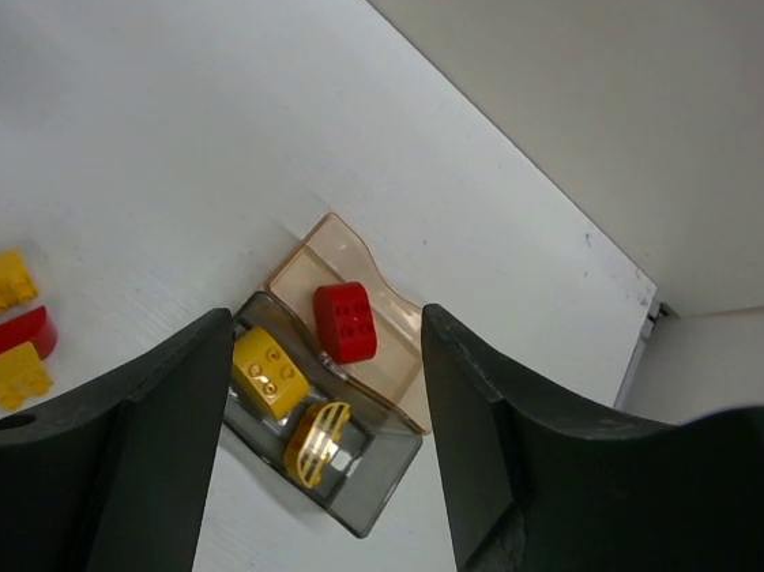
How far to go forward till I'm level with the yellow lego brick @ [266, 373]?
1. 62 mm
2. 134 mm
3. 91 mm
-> 3.
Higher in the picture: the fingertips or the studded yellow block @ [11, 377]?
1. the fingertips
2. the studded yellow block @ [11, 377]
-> 1.
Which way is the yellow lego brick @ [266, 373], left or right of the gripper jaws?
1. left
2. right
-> 1.
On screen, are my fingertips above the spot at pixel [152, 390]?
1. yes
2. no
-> 1.
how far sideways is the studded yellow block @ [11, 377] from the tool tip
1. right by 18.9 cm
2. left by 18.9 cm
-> 2.
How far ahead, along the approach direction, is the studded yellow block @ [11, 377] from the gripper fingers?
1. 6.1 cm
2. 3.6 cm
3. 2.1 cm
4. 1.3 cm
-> 1.
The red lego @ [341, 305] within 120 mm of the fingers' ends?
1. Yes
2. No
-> 2.
